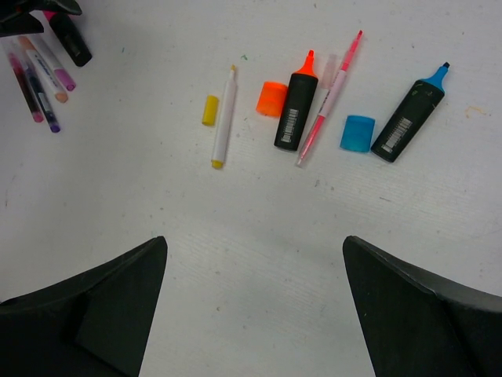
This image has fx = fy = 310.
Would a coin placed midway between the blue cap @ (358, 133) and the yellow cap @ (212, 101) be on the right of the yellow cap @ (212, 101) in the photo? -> yes
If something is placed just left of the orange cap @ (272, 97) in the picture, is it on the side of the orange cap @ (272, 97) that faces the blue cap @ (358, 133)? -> no
